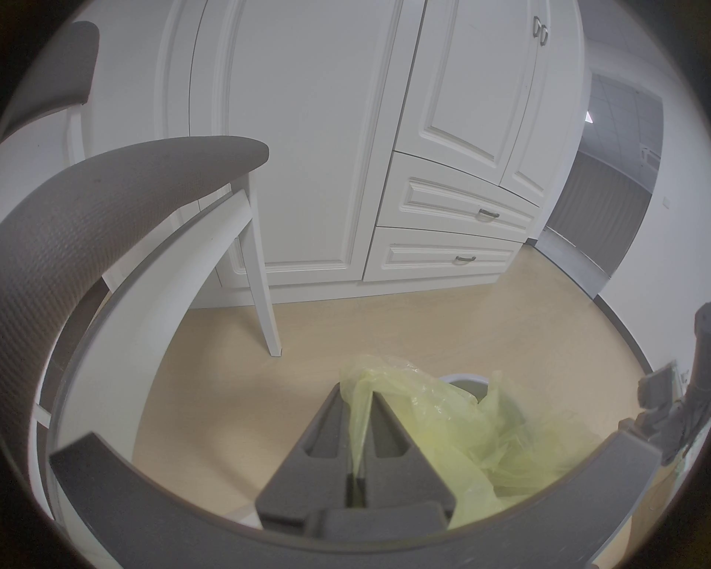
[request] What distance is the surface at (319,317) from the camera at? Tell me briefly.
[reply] The depth is 56 centimeters.
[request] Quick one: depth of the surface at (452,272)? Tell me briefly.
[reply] Roughly 70 centimeters.
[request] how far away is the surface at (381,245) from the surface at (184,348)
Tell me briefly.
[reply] Approximately 60 centimeters.
